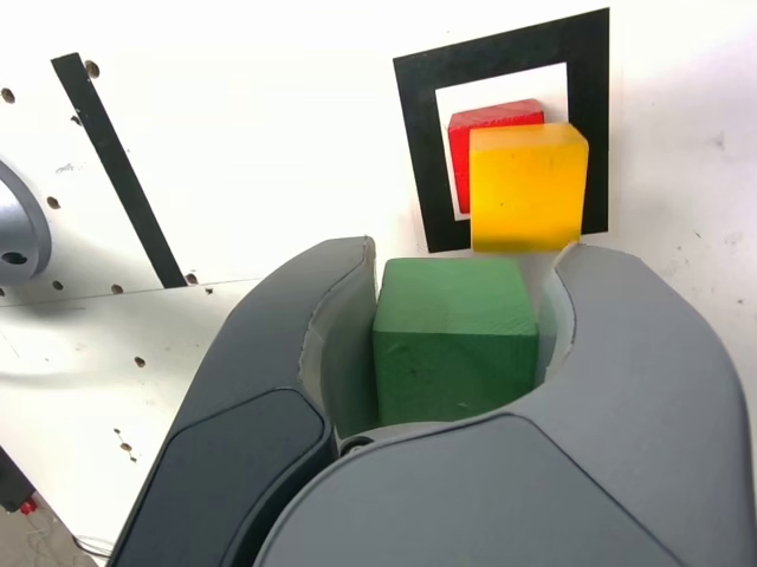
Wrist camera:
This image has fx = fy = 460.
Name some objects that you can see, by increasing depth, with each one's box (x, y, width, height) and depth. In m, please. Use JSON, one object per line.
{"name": "yellow block", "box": [470, 123, 119, 129], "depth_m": 0.160}
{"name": "red block", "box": [448, 99, 96, 115], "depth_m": 0.197}

